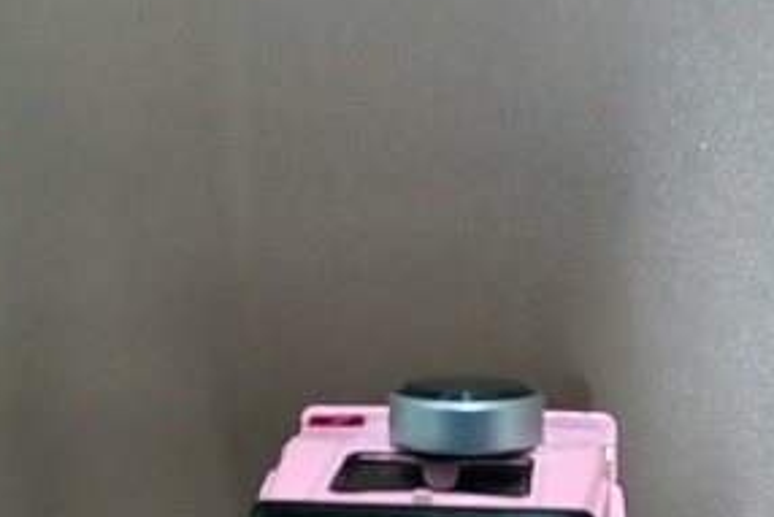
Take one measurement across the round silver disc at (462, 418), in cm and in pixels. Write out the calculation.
True span ≈ 2.0 cm
Edges: (391, 418), (542, 418)
Apparent span = 542 − 391 = 151 px
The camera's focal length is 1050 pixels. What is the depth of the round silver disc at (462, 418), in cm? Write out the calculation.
Distance = focal length × true span / apparent span = 1050 × 2.0 / 151 = 13.9 cm
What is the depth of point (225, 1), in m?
0.167
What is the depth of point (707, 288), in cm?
16.8
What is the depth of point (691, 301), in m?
0.168
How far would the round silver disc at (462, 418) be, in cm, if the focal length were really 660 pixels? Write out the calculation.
Distance = focal length × true span / apparent span = 660 × 2.0 / 151 = 8.7 cm
